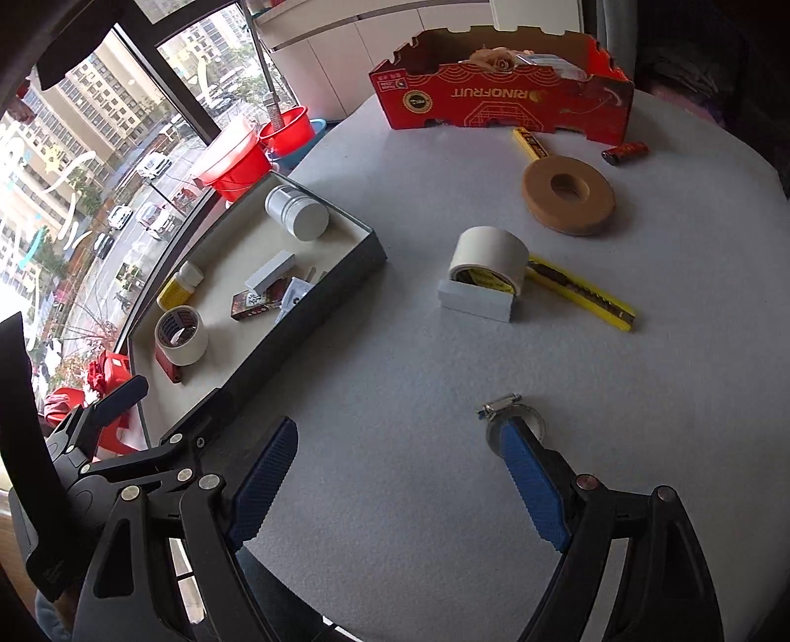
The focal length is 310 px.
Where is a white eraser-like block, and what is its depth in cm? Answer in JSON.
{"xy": [492, 304], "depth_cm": 18.2}
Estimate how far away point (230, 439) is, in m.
0.223
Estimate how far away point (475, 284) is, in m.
0.192
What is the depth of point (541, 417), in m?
0.167
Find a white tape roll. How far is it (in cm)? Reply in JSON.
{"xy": [179, 333], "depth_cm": 26.2}
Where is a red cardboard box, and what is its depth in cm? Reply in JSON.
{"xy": [426, 88], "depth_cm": 25.2}
